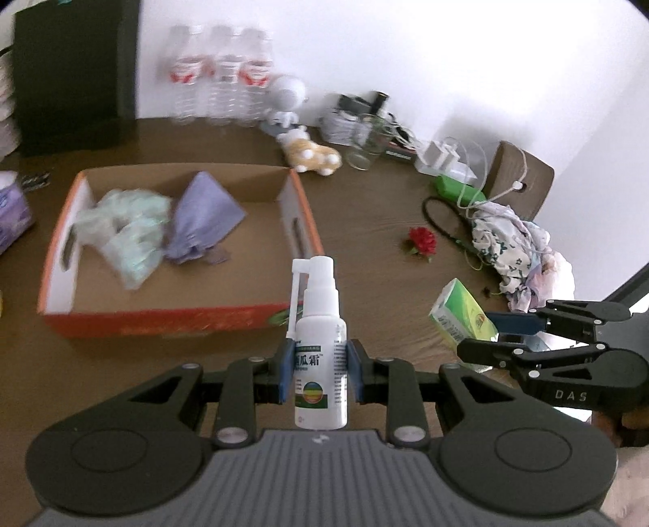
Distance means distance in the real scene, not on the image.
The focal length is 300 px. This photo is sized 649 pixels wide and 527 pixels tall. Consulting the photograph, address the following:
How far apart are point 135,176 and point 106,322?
22.8 cm

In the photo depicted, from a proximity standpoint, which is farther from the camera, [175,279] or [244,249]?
[244,249]

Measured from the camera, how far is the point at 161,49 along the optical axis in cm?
42.6

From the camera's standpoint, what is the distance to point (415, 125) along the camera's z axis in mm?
765

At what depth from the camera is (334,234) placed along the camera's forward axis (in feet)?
1.64

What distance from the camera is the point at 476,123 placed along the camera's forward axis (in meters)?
0.79

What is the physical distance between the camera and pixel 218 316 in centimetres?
30.1

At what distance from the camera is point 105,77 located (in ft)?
1.09

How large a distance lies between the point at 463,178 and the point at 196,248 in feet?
2.47

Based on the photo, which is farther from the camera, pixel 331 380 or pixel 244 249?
pixel 244 249

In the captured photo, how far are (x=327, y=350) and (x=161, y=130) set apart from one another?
0.62 m

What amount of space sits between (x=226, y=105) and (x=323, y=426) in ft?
2.10

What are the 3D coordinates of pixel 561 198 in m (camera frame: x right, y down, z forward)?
(1.139, -0.357, 1.083)

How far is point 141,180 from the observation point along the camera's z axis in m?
0.38

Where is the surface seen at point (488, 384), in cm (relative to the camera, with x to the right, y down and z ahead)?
(5.1, 3.4, 7.8)

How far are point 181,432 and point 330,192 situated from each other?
543 millimetres

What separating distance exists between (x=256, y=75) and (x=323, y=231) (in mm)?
353

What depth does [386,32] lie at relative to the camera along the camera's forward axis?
1.678ft

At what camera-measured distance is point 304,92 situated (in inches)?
22.39

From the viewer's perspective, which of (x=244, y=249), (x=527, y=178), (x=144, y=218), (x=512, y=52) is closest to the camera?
(x=144, y=218)

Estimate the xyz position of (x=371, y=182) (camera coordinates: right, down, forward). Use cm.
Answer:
(10.6, -19.6, 63.1)

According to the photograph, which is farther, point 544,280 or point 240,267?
point 544,280

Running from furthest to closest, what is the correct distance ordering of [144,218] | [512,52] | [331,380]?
[512,52] → [144,218] → [331,380]
